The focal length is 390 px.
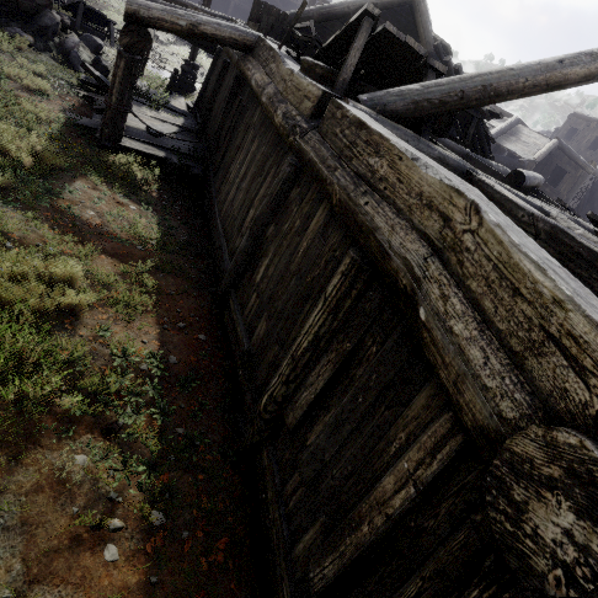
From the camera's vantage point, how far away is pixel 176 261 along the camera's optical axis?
6620 millimetres

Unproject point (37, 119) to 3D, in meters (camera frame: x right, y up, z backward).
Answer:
(-5.01, 3.47, -8.07)

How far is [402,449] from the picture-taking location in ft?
7.94

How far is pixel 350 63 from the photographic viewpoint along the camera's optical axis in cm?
543

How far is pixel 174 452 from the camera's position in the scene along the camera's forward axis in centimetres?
388

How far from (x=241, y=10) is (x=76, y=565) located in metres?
55.6

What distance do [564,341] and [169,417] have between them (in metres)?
3.74

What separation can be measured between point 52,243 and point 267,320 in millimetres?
3112

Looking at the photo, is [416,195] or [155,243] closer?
[416,195]

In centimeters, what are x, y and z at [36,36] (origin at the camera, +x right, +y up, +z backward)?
(-752, 759, -1204)

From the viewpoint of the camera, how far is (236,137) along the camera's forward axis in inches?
313

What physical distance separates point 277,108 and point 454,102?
2514 millimetres

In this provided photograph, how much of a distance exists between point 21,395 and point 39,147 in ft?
16.8

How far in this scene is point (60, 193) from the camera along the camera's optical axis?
650 cm

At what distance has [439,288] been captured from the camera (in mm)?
2357

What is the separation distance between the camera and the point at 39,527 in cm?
303

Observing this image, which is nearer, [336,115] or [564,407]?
[564,407]

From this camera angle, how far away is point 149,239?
22.2ft

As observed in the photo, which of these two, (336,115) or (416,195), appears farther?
(336,115)

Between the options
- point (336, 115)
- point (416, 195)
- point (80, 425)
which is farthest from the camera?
point (336, 115)

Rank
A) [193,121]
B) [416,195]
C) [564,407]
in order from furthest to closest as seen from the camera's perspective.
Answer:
[193,121] → [416,195] → [564,407]

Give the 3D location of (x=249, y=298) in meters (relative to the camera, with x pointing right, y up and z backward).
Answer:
(-0.64, 0.01, -5.30)

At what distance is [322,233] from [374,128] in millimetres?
1075
